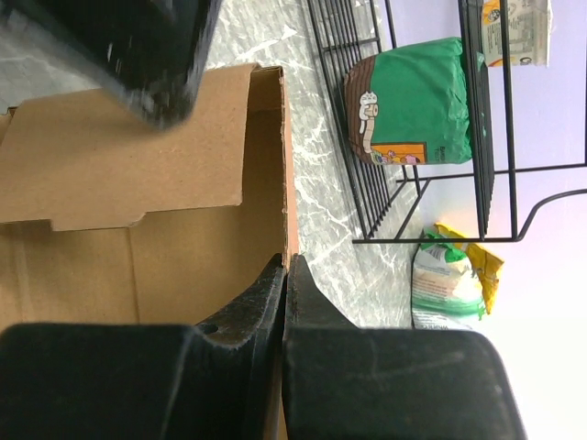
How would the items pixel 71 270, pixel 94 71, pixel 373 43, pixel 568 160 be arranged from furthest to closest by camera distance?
pixel 568 160, pixel 373 43, pixel 71 270, pixel 94 71

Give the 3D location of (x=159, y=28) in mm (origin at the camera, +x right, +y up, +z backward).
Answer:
(-32, 43, -80)

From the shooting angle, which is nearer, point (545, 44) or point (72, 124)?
point (72, 124)

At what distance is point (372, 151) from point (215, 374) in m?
0.36

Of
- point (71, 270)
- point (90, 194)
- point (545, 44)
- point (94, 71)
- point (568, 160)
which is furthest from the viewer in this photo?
point (568, 160)

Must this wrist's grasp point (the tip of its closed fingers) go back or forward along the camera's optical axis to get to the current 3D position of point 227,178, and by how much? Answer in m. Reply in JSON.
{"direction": "back", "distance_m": 0.047}

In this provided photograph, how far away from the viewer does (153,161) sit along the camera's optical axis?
108 mm

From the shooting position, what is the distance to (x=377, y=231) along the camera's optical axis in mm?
496

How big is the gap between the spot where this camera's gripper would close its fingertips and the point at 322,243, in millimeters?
216

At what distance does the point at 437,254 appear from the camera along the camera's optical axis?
58.6cm

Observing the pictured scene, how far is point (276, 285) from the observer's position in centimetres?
10.6

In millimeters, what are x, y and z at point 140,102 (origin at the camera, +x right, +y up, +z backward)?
(-42, 30, -94)

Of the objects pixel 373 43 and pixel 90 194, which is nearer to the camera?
pixel 90 194

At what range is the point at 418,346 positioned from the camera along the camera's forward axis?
3.3 centimetres

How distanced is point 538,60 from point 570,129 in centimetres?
21.7

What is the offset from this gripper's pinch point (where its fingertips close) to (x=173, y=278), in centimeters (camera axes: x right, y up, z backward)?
(-5.4, -1.0, -2.0)

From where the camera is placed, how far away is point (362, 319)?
0.45 meters

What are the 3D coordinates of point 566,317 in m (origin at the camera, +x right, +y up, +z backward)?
(0.491, -0.184, -0.659)

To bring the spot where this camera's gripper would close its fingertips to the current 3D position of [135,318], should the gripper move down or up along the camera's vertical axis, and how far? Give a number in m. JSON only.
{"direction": "down", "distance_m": 0.030}

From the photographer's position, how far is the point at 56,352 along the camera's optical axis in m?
0.03

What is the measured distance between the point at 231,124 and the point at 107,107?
0.05 metres

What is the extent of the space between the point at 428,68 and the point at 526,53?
114 mm

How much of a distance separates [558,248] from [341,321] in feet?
2.22

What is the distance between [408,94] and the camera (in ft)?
1.13

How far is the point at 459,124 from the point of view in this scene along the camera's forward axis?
333mm

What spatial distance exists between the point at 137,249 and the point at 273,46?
21.5 cm
